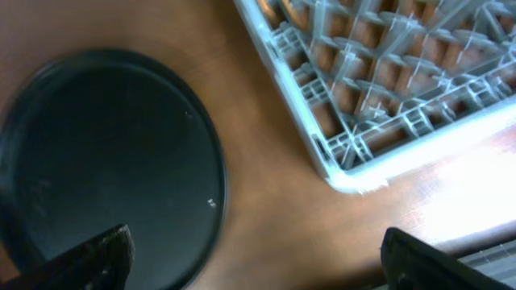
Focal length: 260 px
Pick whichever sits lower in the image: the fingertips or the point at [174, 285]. the point at [174, 285]
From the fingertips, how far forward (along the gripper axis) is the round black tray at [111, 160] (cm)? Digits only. 24.7
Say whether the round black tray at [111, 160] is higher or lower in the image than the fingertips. higher
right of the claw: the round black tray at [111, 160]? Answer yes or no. no
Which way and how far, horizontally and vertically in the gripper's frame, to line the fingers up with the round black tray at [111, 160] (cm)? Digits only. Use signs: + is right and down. (-20.2, 10.0)
